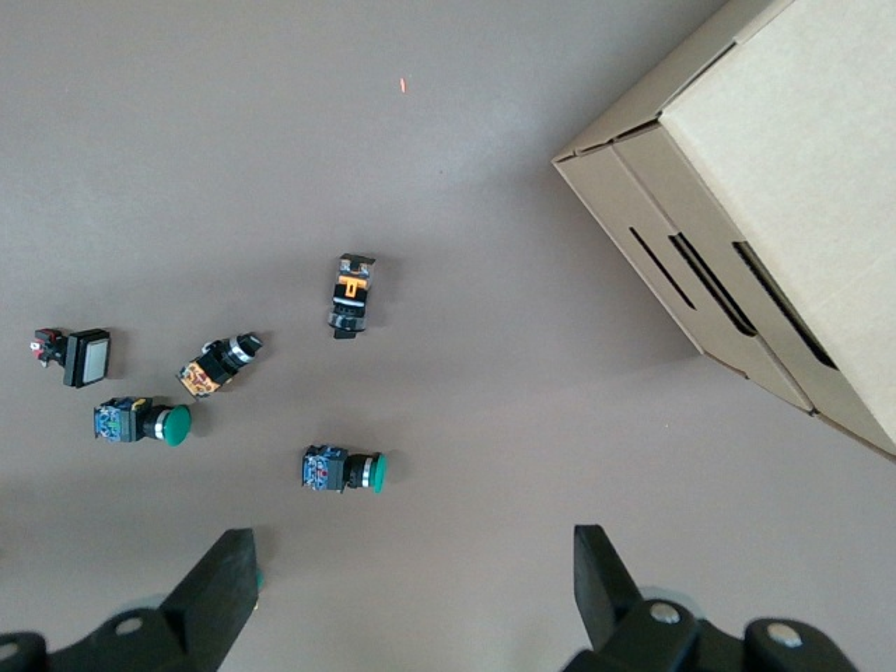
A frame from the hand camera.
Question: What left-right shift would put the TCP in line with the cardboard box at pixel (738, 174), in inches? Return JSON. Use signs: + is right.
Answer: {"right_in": 5.7}

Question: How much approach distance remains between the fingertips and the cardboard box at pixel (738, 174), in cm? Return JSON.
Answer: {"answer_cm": 9.9}

